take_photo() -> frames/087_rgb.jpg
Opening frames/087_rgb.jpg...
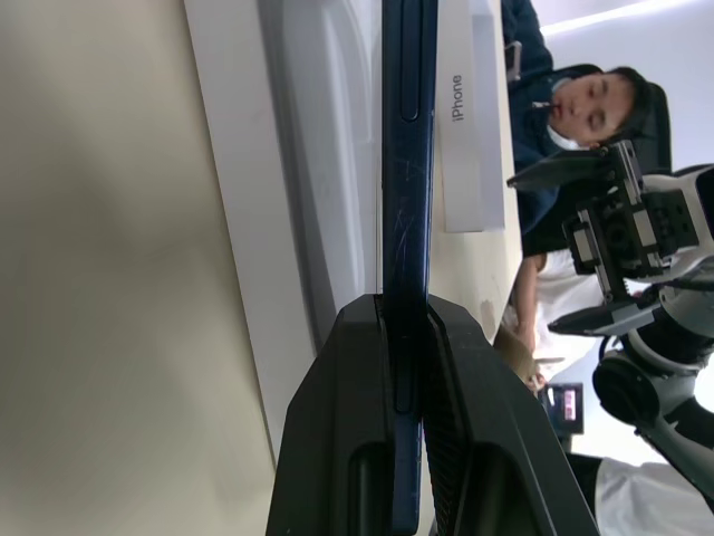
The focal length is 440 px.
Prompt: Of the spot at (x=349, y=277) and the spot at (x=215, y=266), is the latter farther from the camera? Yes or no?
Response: No

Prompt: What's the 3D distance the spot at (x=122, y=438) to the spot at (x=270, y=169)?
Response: Roughly 6.9 cm

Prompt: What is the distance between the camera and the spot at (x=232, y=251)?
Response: Roughly 10.5 cm

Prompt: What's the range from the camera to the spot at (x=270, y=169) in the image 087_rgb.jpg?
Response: Roughly 11.2 cm

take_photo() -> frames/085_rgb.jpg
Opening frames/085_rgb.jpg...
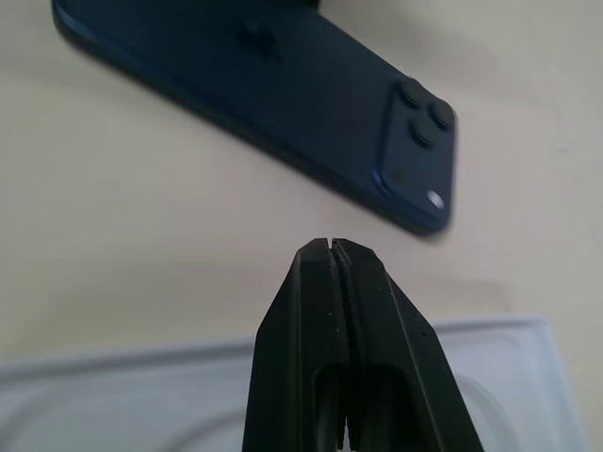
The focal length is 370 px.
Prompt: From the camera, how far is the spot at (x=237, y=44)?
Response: Roughly 13.7 cm

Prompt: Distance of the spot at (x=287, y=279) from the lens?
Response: Roughly 7.8 cm

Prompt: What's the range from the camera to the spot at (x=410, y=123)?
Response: Roughly 16.3 cm

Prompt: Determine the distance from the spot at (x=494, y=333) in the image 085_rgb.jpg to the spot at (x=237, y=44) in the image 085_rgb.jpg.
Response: Roughly 14.7 cm

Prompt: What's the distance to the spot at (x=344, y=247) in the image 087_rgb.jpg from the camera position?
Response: Roughly 14.4 cm

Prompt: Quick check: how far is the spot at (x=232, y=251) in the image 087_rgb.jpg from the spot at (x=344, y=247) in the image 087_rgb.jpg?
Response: Roughly 4.7 cm

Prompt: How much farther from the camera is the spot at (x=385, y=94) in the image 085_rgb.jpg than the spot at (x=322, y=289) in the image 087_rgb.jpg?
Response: 3.3 cm

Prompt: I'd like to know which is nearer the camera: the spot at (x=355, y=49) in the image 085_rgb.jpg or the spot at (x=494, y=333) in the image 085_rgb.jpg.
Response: The spot at (x=494, y=333) in the image 085_rgb.jpg

